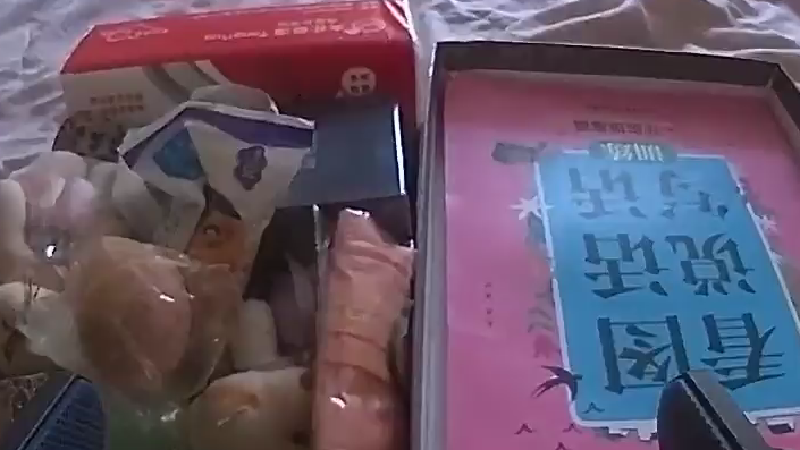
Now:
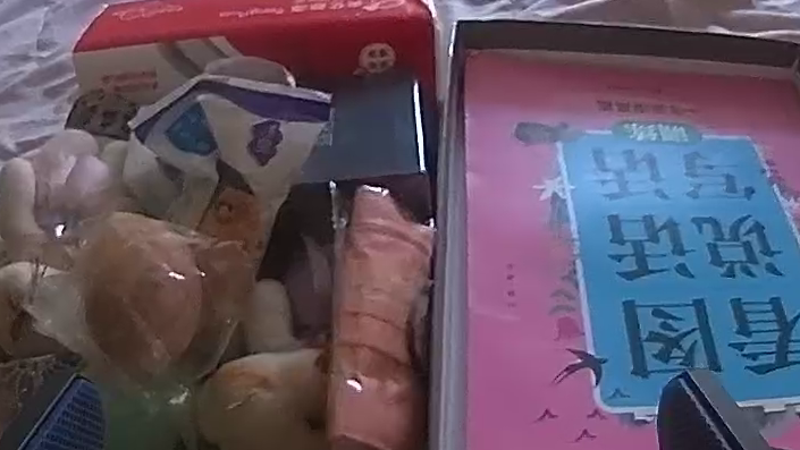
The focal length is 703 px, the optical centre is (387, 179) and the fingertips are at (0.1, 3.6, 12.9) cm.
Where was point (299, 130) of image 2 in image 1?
[283, 156]
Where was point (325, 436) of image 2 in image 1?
out of view
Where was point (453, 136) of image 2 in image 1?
[433, 157]
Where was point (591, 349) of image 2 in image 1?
[567, 366]
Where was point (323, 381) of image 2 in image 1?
[308, 399]
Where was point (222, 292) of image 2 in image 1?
[210, 313]
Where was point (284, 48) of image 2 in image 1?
[267, 72]
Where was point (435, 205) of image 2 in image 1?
[414, 227]
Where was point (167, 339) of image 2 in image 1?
[157, 359]
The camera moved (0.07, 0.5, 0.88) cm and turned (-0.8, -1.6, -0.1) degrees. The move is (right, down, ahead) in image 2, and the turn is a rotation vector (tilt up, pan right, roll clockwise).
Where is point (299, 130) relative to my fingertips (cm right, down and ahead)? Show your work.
In image 1: (283, 156)
Lens distortion: small
Corrected for the turn = (283, 156) rotated by (0.8, 1.6, 0.1) degrees = (303, 146)
Parallax in y = 146 - 130 = 16 px
Pixels from centre = 146 - 179 = -33 px
Depth = (focal length * move down - pixels from centre * move ahead) / parallax = (703 * 0.5 - (-33) * 0.88) / 16 = (351.5 - (-29.04)) / 16 = 380.54 / 16 = 23.8 cm
Right of the camera = (x - centre x) * depth / focal length = (299 - 387) * 23.8 / 703 = -3.0 cm
Down from the camera = (y - centre y) * depth / focal length = (130 - 179) * 23.8 / 703 = -1.7 cm
From the fingertips = (right, down, depth) - fingertips = (-3.0, -1.7, 23.8) - (0.1, 3.6, 12.9) = (-3.1, -5.3, 10.9) cm
Between the fingers? no
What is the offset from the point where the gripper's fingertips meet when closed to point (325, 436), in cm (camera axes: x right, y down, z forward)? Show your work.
In image 1: out of view, so can't triangulate
Depth by eye ~ 21.4 cm
Right of the camera ~ -2.0 cm
Down from the camera ~ 8.2 cm
From the fingertips = (right, down, depth) - fingertips = (-2.0, 8.2, 21.4) - (0.1, 3.6, 12.9) = (-2.1, 4.6, 8.5) cm
Between the fingers? no
